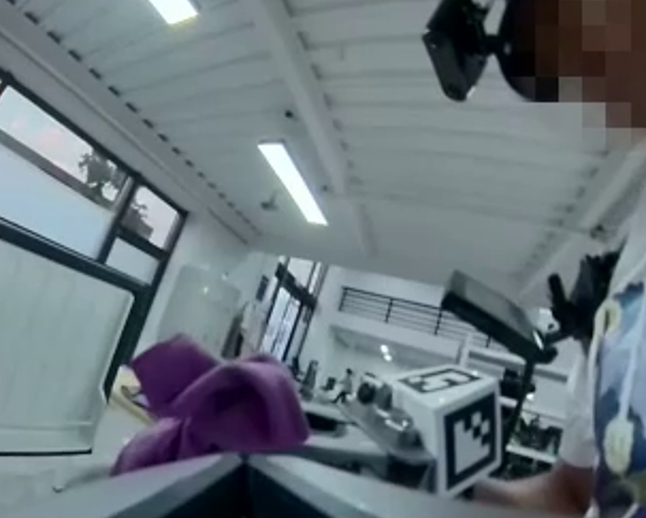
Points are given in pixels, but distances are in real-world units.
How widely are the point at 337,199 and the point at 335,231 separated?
825mm

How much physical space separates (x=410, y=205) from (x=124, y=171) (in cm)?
286.9

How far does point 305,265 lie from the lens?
4481 mm

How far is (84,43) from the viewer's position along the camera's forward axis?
176.1 cm

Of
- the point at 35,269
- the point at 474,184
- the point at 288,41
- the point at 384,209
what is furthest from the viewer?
the point at 384,209

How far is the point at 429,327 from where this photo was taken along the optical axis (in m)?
4.017

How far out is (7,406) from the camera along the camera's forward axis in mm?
337

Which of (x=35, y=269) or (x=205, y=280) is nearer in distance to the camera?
(x=35, y=269)

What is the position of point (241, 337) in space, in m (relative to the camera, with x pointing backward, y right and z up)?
(-4.221, -1.090, -1.086)

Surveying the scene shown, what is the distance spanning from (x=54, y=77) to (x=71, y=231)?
1417mm

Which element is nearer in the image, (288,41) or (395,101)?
(288,41)

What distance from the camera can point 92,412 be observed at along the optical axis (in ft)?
1.601

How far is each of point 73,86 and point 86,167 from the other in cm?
83.6

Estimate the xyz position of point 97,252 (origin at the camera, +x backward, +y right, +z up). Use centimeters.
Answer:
(-276.6, -228.8, 12.1)

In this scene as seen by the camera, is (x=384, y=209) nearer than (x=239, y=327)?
Yes

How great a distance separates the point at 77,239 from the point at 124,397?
7.256 ft

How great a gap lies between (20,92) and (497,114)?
3.476 meters

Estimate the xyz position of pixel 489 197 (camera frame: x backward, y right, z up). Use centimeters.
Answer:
(-258.5, 134.1, 50.4)

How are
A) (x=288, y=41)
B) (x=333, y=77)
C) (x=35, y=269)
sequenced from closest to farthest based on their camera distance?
(x=35, y=269)
(x=288, y=41)
(x=333, y=77)

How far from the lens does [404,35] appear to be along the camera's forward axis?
153.6cm

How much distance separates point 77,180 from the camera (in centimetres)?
245.9

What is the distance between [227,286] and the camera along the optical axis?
377.4 centimetres

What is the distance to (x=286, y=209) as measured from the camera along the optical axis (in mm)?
3812
